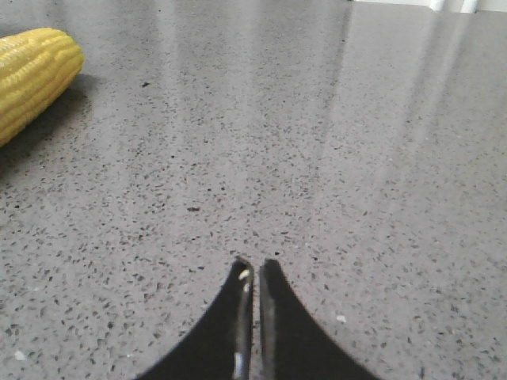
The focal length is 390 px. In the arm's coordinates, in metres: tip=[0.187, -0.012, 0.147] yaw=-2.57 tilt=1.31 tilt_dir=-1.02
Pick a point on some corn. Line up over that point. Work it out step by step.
Corn: pixel (41, 59)
Spot straight below the gripper: (252, 358)
Gap right in the image ≈ -0.132 m
Gap up in the image ≈ 0.170 m
Image right, in the arm's axes = (cos(yaw), sin(yaw)) = (cos(-2.57), sin(-2.57)) = (-0.841, -0.541)
Image up, in the arm's axes = (-sin(yaw), cos(yaw)) = (0.541, -0.841)
Move = gap right × image right + gap up × image up = -0.132 × (-0.841, -0.541) + 0.170 × (0.541, -0.841) = (0.203, -0.072) m
New position = tip + move = (0.187, -0.012) + (0.203, -0.072) = (0.390, -0.084) m
Distance to move = √(0.203² + (-0.072)²) = 0.215 m
Lined up before the move (within 0.02 m)? 0.215 ≥ 0.02, so no
